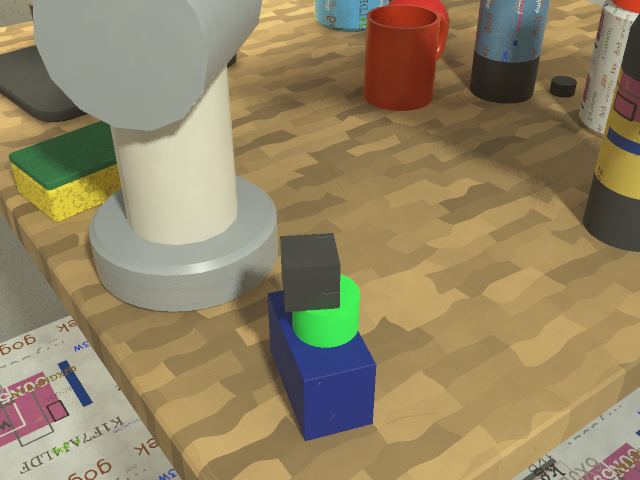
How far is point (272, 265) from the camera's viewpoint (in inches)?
18.55

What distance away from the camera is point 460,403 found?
0.385 meters

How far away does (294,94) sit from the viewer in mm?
698

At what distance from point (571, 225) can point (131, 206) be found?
11.81 inches

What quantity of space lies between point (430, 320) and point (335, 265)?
12.4 cm

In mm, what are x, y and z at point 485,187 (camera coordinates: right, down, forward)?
(126, -40, 561)

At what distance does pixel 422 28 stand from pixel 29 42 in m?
0.445

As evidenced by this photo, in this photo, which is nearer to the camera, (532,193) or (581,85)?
(532,193)

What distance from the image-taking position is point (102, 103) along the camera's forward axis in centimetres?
37.7

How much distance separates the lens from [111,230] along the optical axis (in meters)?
0.453

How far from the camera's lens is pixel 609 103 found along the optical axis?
0.603 meters

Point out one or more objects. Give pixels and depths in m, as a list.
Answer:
- block (322,377): 0.343 m
- cap (563,86): 0.686 m

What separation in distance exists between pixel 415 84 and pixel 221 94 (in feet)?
0.949

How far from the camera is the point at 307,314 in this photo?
34.9cm

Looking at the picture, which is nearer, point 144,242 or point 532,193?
point 144,242

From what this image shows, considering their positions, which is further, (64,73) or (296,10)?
(296,10)

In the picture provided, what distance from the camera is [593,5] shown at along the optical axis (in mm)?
910

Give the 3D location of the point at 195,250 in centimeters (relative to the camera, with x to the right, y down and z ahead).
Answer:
(-7.4, 0.6, 43.6)
